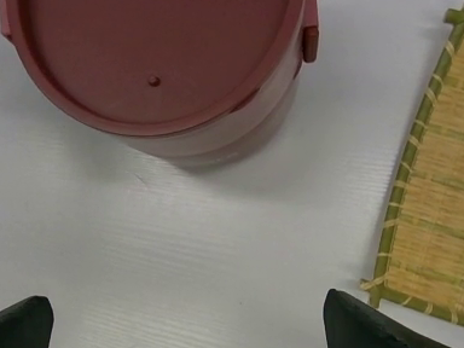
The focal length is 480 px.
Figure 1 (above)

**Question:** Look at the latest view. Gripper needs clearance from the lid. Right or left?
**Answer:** Right.

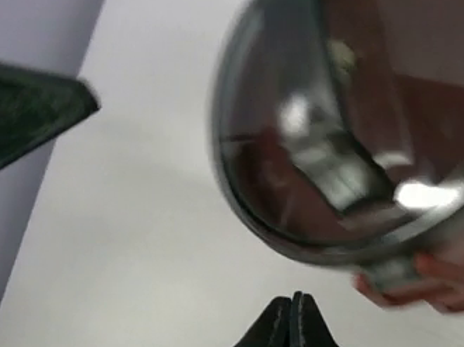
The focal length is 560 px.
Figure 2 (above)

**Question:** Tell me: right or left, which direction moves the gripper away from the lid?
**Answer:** Left.

